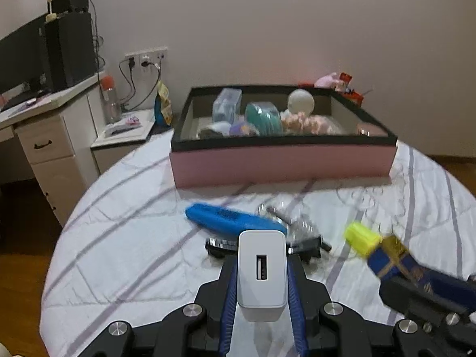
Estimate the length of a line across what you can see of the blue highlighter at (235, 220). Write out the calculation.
Physical span ≈ 2.1 cm
Opposite edges: (232, 236), (238, 211)
Apparent span = √((238 - 232)² + (236 - 211)²) = 26 px
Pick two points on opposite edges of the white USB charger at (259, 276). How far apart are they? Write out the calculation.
Physical span ≈ 2.2 cm
Opposite edges: (238, 276), (287, 276)
Apparent span = 287 - 238 = 49 px
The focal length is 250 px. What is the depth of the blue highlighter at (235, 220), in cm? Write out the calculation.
Depth = focal length · physical span / apparent span = 250 · 2.1 / 26 = 20.2 cm
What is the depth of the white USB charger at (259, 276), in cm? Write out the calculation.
Depth = focal length · physical span / apparent span = 250 · 2.2 / 49 = 11.2 cm
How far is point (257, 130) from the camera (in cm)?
32.0
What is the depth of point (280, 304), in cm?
9.8
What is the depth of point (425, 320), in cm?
8.7
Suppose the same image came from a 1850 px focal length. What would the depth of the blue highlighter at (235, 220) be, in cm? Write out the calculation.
Depth = focal length · physical span / apparent span = 1850 · 2.1 / 26 = 149.4 cm
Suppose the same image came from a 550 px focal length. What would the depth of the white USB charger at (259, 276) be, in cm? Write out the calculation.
Depth = focal length · physical span / apparent span = 550 · 2.2 / 49 = 24.7 cm
